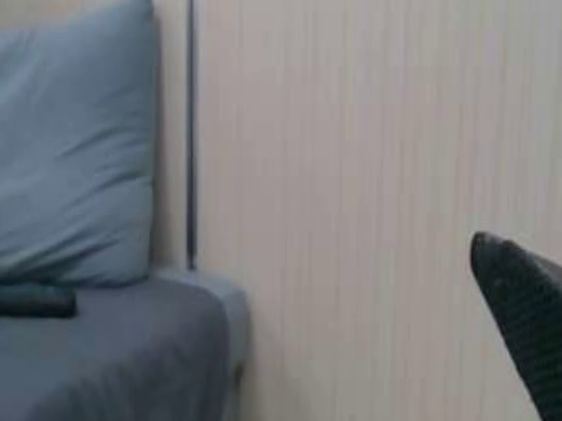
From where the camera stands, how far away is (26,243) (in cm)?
87.4

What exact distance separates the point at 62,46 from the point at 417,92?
2.008 feet

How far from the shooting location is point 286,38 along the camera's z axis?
0.902 metres

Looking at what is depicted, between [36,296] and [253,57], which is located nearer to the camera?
[36,296]

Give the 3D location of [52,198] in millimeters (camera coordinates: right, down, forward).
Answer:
(-391, -16, 900)

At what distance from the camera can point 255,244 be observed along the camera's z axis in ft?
3.180

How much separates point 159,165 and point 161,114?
0.071 metres

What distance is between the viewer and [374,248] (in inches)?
34.65

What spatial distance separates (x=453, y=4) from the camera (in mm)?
795

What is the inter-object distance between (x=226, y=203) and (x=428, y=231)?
0.338 m

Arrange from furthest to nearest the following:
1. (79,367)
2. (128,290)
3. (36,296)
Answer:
1. (128,290)
2. (36,296)
3. (79,367)

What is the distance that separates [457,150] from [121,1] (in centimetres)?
59.7

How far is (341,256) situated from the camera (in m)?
0.905

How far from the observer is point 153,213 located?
1.050 meters

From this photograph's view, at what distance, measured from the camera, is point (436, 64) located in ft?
2.667

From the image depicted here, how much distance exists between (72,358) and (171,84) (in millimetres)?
474

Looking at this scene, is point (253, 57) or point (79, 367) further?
point (253, 57)

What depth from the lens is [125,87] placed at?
97.4 centimetres

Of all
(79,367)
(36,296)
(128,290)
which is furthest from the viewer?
(128,290)

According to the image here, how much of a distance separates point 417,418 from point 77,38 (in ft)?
2.450

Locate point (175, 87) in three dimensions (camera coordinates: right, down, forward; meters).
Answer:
(-0.195, -0.169, 1.003)

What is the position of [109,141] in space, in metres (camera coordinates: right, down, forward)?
(-0.305, -0.093, 0.952)

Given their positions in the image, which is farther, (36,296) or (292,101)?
(292,101)
